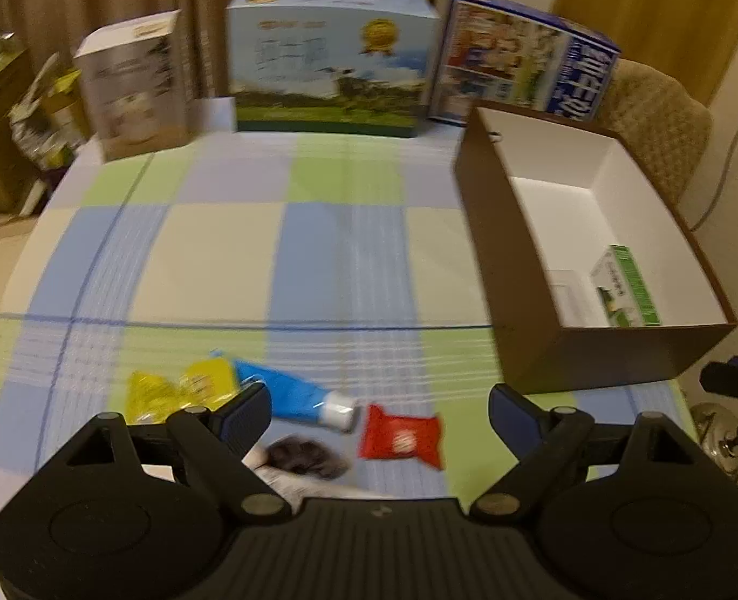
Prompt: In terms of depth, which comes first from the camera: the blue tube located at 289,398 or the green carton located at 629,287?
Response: the blue tube

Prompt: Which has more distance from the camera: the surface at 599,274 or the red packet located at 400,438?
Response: the surface at 599,274

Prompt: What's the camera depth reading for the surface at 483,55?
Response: 51.3 centimetres

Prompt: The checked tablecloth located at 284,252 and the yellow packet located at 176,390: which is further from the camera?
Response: the checked tablecloth

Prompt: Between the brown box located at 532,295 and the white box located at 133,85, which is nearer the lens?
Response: the brown box

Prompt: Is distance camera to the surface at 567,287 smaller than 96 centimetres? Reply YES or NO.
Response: YES

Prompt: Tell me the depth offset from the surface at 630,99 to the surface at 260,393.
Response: -45.5 centimetres

